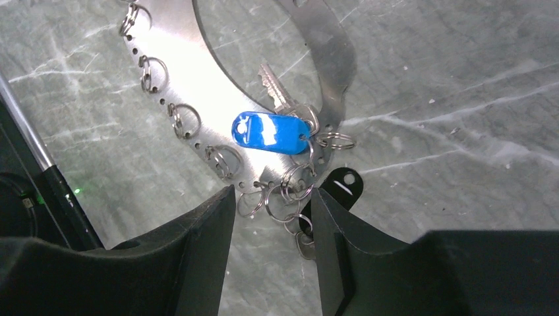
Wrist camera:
How far off is the blue-tagged key from the hand's fingertips? Give it in centimeters. Number only. 3.8
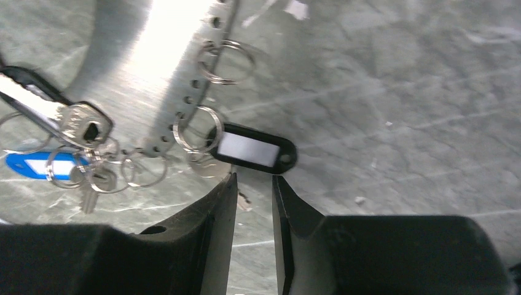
How far off is the blue tag from the hand's fingertips? Give it in centimeters. Number only. 13.7
